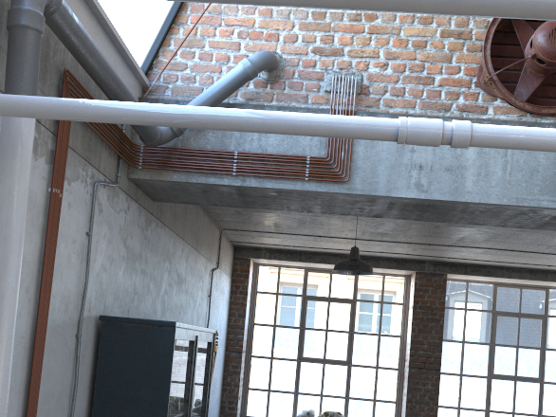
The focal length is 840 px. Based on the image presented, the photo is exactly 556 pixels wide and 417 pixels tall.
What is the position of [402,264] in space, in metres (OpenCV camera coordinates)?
(2.18, 0.99, 14.77)

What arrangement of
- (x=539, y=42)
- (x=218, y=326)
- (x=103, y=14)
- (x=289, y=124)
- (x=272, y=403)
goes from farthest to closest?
(x=272, y=403) > (x=218, y=326) > (x=539, y=42) > (x=103, y=14) > (x=289, y=124)

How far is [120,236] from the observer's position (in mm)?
6649

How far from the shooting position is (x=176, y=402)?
645 cm

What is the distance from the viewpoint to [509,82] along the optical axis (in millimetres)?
7300

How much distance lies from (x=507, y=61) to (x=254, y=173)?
2313mm

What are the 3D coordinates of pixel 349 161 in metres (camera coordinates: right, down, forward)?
(0.56, -0.36, 6.66)

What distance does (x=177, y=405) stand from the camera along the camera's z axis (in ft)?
21.5

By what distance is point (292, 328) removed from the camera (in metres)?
15.5

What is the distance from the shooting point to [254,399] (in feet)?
50.4

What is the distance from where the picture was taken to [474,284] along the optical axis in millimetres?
15516

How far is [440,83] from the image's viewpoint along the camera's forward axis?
6868mm

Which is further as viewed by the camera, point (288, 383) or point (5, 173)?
point (288, 383)

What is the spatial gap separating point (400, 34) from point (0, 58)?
12.3 feet

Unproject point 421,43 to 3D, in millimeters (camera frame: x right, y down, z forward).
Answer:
(1153, -1325, 6929)

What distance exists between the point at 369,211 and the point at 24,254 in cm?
361

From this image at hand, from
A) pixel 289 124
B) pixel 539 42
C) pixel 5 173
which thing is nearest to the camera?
pixel 289 124

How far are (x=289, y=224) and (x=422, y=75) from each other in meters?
5.15

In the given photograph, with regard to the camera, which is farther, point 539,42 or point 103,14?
point 539,42

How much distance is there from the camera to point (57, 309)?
204 inches

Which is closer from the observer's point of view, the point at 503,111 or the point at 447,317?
the point at 503,111

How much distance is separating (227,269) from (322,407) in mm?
3309

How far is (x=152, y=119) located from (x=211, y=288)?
8698mm
